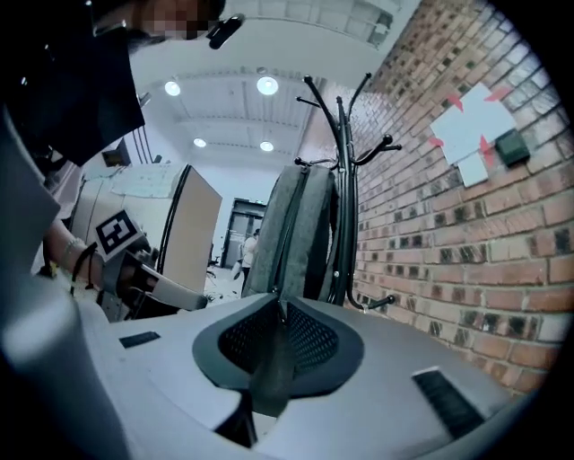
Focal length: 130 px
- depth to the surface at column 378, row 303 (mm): 264
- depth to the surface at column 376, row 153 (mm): 236
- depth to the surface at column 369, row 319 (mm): 64
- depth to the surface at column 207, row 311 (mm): 71
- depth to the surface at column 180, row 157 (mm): 3657
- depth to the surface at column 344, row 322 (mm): 64
